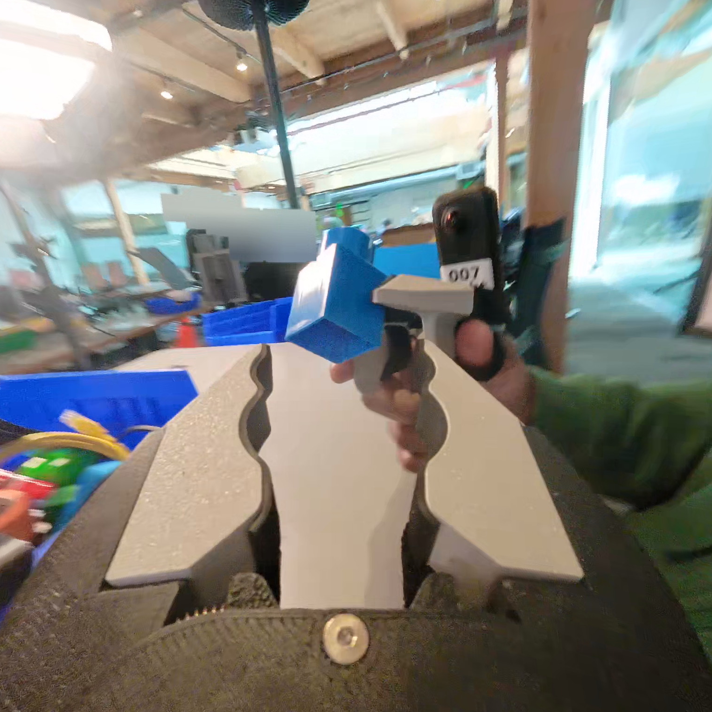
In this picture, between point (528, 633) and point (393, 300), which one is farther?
point (393, 300)

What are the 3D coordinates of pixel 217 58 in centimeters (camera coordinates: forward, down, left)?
(507.6, -374.3, 177.6)

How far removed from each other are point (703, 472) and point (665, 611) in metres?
0.252

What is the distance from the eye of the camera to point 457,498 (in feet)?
0.240

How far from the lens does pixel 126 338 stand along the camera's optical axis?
1968mm

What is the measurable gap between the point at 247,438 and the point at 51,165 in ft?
2.863

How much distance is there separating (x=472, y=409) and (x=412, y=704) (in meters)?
0.067

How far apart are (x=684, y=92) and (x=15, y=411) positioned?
196.88 inches

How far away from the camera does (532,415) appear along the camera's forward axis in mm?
268

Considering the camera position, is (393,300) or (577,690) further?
(393,300)

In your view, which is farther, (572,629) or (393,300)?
(393,300)

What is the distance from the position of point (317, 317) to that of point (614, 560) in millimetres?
118

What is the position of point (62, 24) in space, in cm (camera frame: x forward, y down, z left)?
(49.2, -40.6, 36.6)

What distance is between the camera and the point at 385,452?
13.39 inches

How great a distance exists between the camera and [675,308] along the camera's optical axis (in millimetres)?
3469

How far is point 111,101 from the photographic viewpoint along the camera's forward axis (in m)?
0.615

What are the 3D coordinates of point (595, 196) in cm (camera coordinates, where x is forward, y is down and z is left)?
(512.5, -200.5, -306.9)

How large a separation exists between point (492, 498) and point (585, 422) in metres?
0.235

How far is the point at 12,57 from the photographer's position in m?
0.484

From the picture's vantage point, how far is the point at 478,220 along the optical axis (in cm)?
27.6

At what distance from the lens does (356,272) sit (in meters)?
0.165
